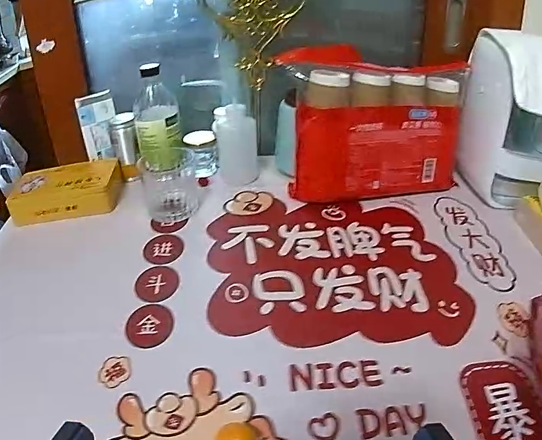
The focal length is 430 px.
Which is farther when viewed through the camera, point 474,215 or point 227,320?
point 474,215

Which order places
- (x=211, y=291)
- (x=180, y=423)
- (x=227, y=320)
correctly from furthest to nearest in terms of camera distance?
(x=211, y=291), (x=227, y=320), (x=180, y=423)

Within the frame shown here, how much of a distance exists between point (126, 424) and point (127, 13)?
24.93 inches

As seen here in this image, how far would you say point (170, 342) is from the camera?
0.417m

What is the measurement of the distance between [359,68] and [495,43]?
0.222 metres

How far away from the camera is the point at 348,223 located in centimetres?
59.8

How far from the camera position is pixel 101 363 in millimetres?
391

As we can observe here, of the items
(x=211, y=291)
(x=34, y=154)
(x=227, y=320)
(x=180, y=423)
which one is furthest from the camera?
(x=34, y=154)

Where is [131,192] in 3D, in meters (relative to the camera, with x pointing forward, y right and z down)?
(0.672, -0.225, -0.051)

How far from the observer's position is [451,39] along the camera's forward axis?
0.678 meters

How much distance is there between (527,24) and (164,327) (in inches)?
31.50

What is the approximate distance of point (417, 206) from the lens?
64.1 centimetres

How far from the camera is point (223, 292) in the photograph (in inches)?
18.89

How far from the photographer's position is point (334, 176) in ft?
1.986

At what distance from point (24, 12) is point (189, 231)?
0.491 meters

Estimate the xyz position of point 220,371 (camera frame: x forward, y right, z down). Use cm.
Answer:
(38.8, -4.8, 14.5)

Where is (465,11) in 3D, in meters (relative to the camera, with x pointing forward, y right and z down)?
(0.645, 0.345, -0.394)

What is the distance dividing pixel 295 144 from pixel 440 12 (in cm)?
38.3

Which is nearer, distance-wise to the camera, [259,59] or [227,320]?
[227,320]

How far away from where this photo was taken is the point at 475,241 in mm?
574

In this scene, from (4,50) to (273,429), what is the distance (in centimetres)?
240.1

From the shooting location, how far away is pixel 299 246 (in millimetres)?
552

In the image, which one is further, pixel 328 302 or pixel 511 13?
pixel 511 13
